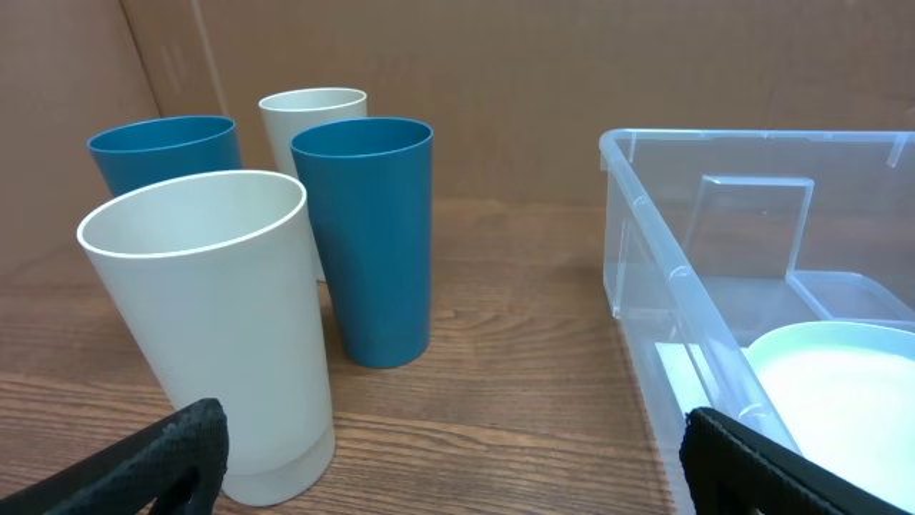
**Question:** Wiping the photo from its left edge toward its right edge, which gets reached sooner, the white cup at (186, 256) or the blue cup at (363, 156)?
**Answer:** The white cup

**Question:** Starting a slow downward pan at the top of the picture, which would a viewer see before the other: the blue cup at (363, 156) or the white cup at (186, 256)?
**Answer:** The blue cup

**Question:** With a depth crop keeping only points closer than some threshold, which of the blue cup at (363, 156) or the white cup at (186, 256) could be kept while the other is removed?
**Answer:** The white cup

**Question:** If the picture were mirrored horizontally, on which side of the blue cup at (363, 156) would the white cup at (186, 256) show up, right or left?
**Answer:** Right

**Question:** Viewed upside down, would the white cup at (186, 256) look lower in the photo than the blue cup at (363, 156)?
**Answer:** No

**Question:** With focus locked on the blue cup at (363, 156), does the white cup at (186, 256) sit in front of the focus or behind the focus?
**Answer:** In front of the focus

